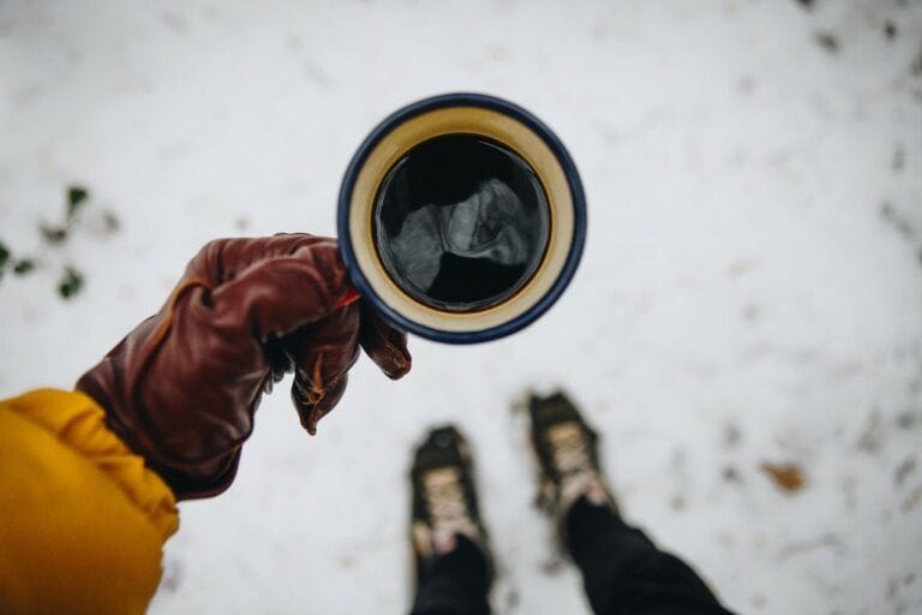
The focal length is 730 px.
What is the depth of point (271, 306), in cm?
28.3
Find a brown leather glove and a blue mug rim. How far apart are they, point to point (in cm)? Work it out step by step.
Brown leather glove: pixel (238, 354), depth ≈ 28.3 cm
Blue mug rim: pixel (567, 172), depth ≈ 26.8 cm
Difference across the image ≈ 14.3 cm
Depth difference = 28.3 - 26.8 = 1.5 cm
Straight-line distance = sqrt(difference across the image^2 + depth difference^2) = sqrt(14.3^2 + 1.5^2) = 14.4 cm
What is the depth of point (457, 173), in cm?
29.6
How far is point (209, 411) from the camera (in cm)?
28.7
